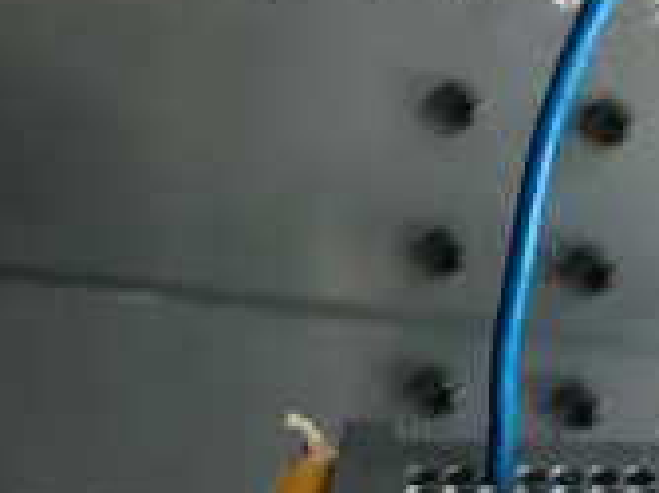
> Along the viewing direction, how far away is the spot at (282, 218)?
249 mm
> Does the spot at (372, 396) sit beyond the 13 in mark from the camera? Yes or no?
no
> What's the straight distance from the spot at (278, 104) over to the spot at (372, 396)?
63 mm
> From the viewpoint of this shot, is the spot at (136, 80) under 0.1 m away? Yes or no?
no
